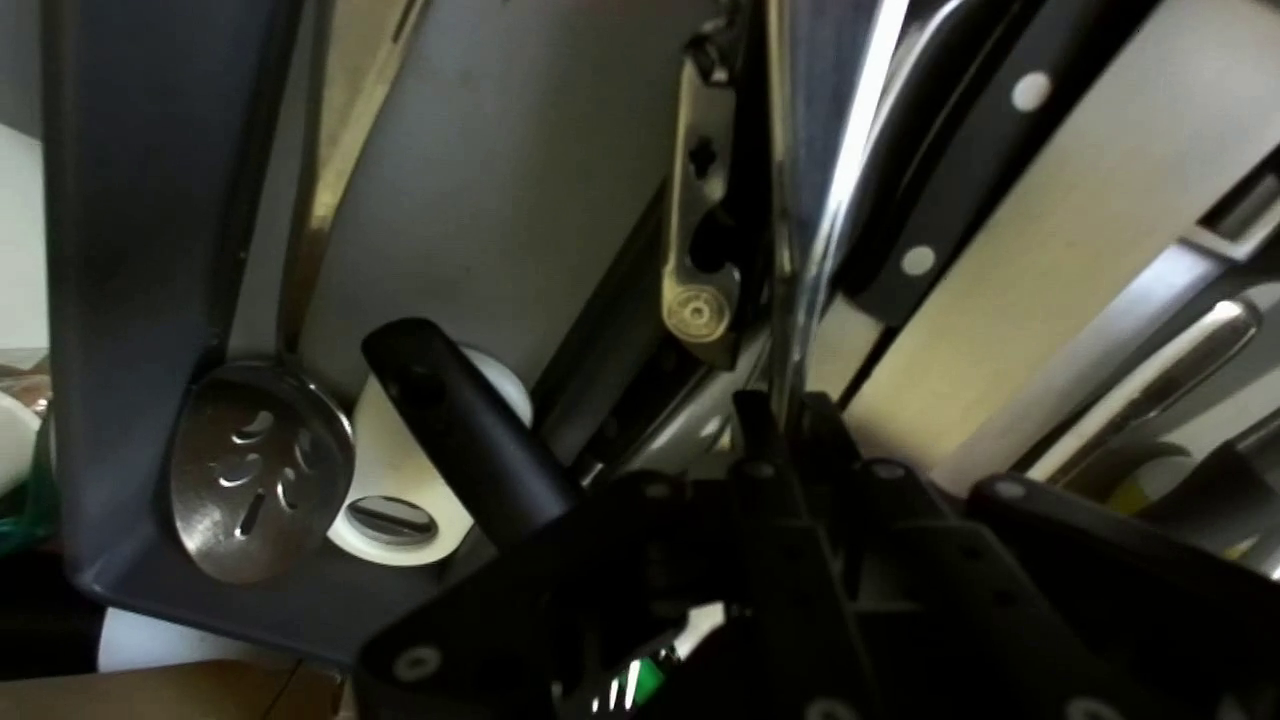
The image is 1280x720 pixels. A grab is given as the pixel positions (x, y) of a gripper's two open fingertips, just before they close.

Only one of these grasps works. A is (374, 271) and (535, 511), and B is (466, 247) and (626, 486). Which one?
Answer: A

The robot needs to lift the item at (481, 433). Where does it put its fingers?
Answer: [[340, 346], [577, 406]]

